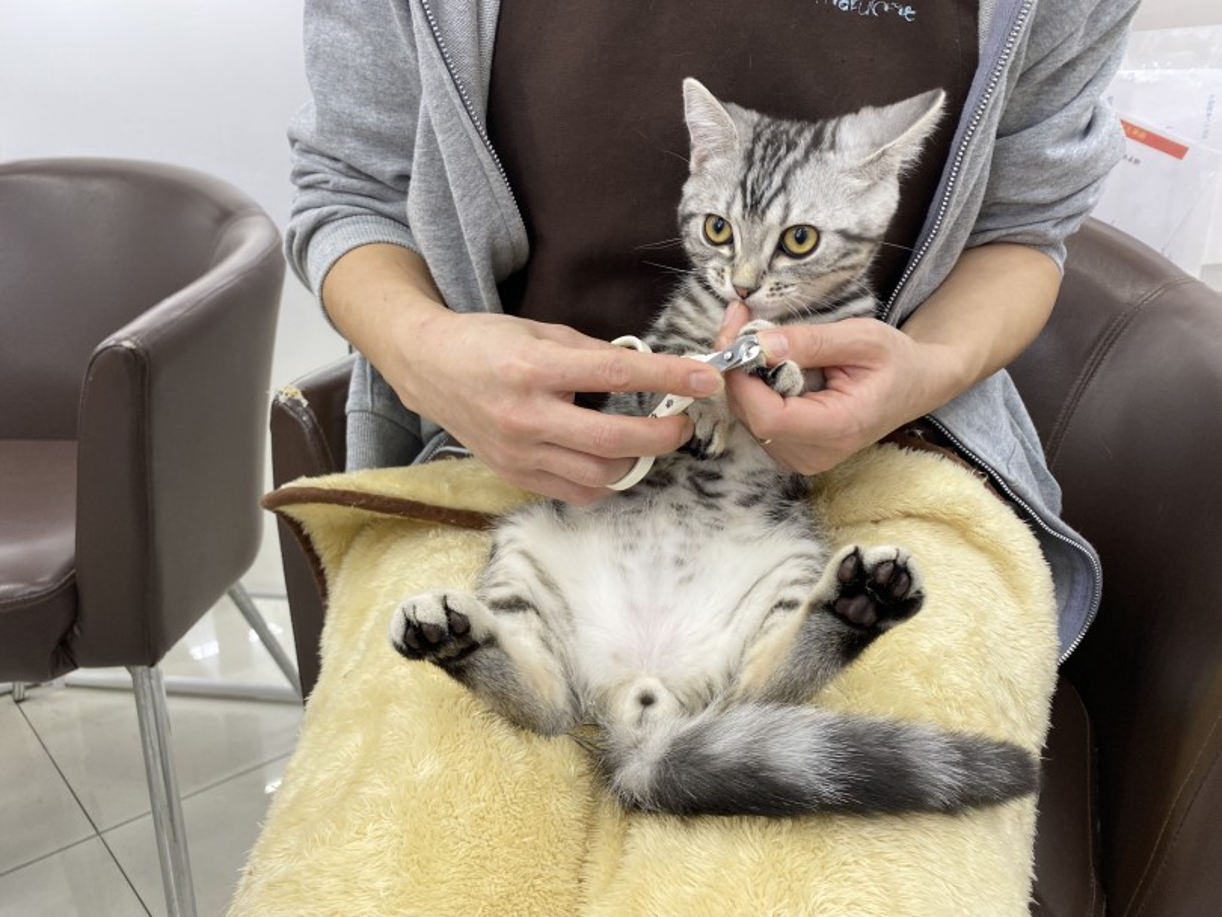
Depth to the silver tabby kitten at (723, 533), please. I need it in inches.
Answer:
29.9 inches
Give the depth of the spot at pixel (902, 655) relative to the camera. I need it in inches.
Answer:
26.5 inches
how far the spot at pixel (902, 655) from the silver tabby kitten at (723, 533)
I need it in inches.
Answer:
4.9 inches
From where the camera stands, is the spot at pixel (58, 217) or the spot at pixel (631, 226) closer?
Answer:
The spot at pixel (631, 226)
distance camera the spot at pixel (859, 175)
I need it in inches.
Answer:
29.1 inches
